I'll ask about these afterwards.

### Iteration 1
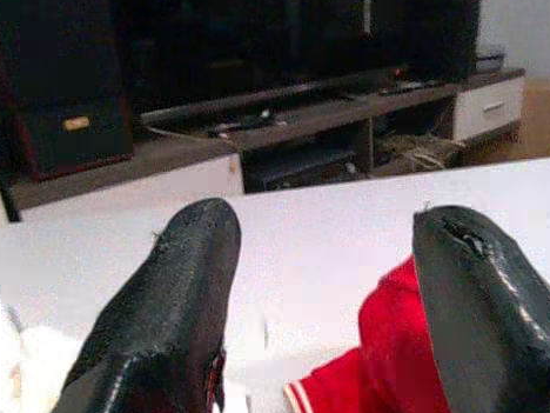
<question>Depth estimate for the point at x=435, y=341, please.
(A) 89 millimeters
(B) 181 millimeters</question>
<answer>A</answer>
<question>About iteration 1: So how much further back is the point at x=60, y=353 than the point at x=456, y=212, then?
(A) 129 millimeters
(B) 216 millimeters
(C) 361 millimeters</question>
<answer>B</answer>
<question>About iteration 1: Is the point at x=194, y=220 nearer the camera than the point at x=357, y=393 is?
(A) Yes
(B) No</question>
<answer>A</answer>

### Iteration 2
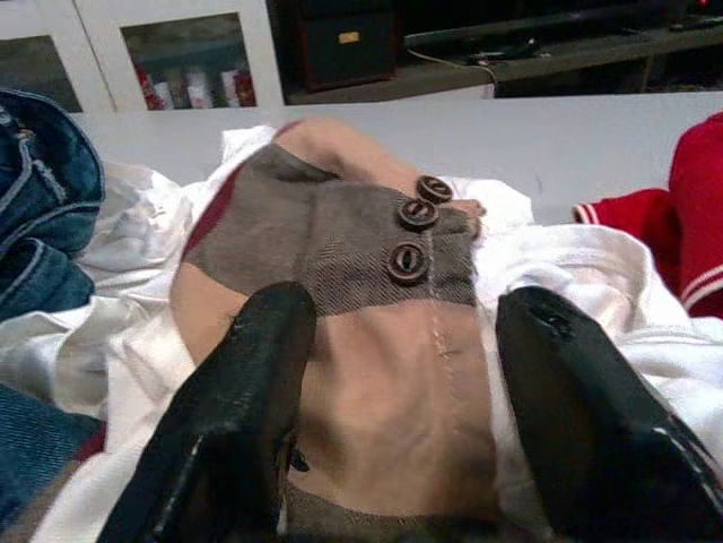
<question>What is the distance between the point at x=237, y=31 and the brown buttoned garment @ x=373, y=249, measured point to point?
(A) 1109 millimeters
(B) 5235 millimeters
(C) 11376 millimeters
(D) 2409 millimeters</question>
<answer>A</answer>
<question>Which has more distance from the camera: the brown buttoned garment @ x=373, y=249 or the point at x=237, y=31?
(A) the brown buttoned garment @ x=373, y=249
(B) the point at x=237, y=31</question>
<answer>B</answer>
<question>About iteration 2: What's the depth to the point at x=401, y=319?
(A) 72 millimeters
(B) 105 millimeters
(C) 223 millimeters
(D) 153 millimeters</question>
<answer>B</answer>
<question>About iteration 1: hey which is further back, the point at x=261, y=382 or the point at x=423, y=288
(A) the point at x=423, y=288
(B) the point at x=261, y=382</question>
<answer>B</answer>
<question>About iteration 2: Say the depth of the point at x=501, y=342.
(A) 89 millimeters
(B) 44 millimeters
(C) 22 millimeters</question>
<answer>A</answer>
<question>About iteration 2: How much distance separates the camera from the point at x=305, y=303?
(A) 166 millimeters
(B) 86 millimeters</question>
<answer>B</answer>
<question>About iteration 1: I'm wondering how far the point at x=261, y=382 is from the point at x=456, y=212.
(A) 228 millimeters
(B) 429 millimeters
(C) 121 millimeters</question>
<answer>A</answer>
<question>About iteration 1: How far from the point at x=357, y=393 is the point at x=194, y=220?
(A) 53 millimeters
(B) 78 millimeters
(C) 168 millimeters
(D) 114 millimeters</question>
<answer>C</answer>
